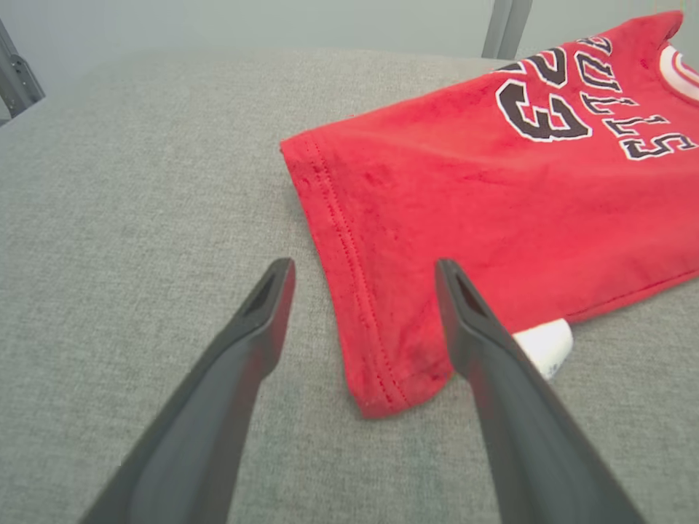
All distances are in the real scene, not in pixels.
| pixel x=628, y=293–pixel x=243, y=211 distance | 19.1 cm. |
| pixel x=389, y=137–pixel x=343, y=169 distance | 3.2 cm. |
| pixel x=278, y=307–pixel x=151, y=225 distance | 13.5 cm. |
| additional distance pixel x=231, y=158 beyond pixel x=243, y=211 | 3.0 cm. |
